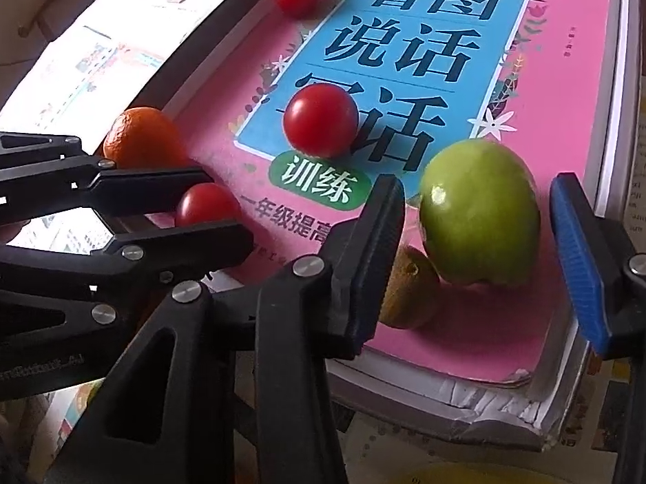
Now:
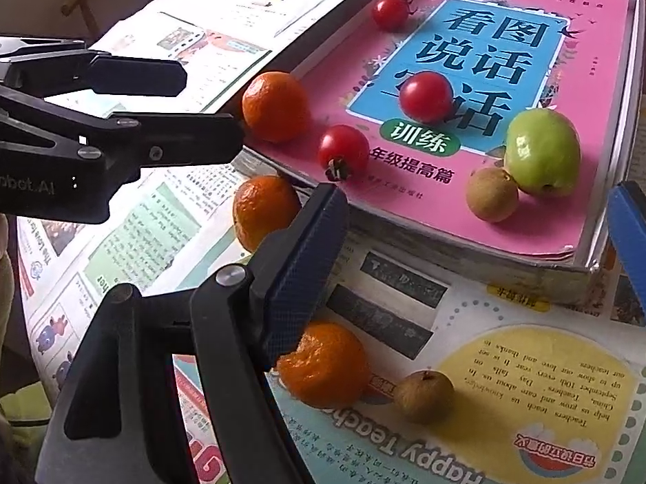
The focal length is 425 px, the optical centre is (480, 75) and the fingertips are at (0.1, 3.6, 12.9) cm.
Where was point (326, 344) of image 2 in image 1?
out of view
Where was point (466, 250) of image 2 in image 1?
[357, 389]
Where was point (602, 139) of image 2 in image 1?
[585, 161]
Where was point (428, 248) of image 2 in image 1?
[307, 373]
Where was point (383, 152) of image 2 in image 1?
[271, 206]
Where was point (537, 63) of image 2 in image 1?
[488, 45]
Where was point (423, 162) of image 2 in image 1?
[319, 221]
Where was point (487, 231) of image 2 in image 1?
[404, 342]
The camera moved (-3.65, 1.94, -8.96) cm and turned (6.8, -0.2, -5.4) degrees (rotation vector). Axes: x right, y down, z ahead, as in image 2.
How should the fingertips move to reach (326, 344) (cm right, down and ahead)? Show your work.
Match in image 1: out of view, so can't triangulate
Estimated depth: about 13.1 cm
Right of the camera: about -5.9 cm
Down from the camera: about 10.3 cm
Offset = (right, down, depth) - fingertips = (-5.9, 10.3, 13.1) - (0.1, 3.6, 12.9) = (-6.0, 6.7, 0.2) cm
Between the fingers? no
